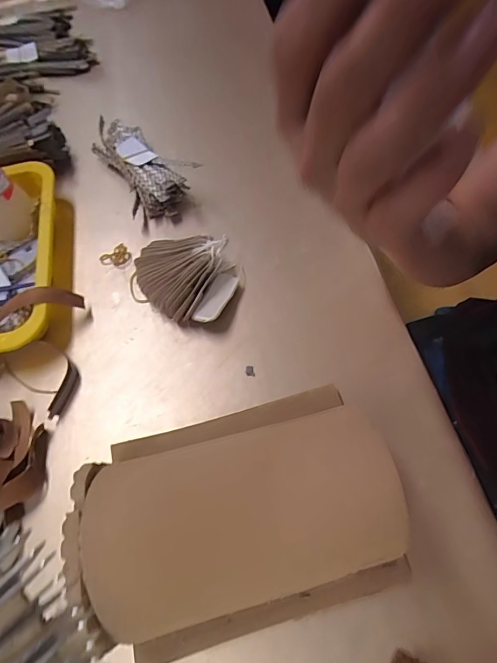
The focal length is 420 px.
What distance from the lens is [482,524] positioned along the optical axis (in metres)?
0.338

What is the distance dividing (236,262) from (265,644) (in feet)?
1.125

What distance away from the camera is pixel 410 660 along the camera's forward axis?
0.290m

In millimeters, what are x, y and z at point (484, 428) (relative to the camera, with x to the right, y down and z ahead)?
(214, 88, 381)

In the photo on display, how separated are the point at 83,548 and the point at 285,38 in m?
0.265

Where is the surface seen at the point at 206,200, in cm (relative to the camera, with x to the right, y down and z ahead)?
(-5.0, -15.7, 50.3)

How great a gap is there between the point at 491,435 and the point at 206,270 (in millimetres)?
308

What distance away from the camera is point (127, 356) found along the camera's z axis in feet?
1.395

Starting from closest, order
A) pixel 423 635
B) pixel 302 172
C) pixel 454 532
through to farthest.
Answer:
pixel 302 172 → pixel 423 635 → pixel 454 532

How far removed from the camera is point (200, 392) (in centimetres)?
39.6

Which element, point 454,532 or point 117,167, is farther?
point 117,167

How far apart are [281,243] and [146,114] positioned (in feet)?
1.005

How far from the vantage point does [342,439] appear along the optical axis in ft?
1.001

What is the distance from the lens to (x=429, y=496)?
0.341 metres

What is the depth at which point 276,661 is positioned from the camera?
0.984 feet

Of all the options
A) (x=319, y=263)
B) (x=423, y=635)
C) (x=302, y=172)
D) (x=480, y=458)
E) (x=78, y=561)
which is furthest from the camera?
(x=319, y=263)

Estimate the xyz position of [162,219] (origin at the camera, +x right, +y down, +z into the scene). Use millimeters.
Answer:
(-103, -134, 503)

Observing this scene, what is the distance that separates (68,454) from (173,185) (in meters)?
0.306

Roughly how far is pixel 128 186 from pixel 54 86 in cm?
29.3

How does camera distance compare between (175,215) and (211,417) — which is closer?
(211,417)

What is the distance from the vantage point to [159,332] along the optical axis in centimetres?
43.5

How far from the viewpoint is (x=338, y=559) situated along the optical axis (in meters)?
0.274

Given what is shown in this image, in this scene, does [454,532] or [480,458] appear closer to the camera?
[454,532]
